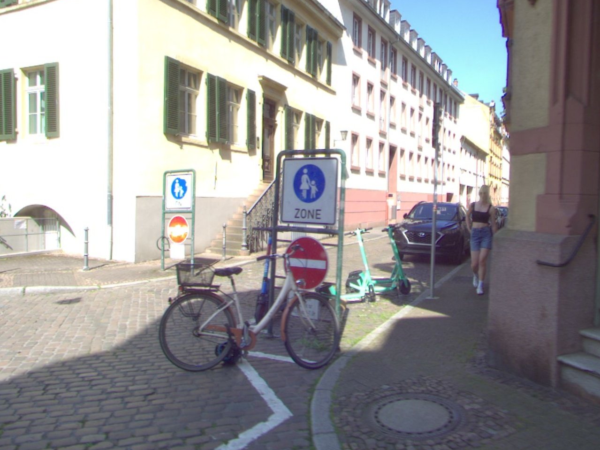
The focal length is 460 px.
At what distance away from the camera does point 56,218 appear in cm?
1307

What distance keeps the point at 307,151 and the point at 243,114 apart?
471 cm

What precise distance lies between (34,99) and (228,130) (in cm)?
537

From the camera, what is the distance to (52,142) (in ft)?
39.7

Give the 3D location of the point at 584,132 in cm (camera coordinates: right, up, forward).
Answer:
(217, 68, 345)

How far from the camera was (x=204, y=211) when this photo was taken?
13.1 meters

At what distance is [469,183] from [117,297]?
158ft

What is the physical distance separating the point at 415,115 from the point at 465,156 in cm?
1875

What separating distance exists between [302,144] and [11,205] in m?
10.3

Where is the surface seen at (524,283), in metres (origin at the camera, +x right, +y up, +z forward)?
(1.83, -0.46, 3.73)

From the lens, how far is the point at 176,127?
38.7 feet

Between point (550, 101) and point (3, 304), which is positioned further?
point (3, 304)

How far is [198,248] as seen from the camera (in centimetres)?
1287

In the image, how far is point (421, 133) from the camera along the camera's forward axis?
3401 cm

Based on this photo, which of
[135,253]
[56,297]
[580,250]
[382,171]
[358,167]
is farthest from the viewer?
[382,171]

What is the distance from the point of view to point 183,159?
1215 centimetres

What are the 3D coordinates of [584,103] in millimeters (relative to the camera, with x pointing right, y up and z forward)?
(2178, 891, 3464)

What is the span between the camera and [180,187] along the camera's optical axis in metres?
10.1

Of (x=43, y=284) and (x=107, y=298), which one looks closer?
(x=107, y=298)

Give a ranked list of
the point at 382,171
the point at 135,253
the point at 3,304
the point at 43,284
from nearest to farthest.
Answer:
the point at 3,304
the point at 43,284
the point at 135,253
the point at 382,171

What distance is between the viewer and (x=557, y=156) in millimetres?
3570

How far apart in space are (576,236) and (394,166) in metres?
26.5

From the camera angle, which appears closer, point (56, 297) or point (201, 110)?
point (56, 297)
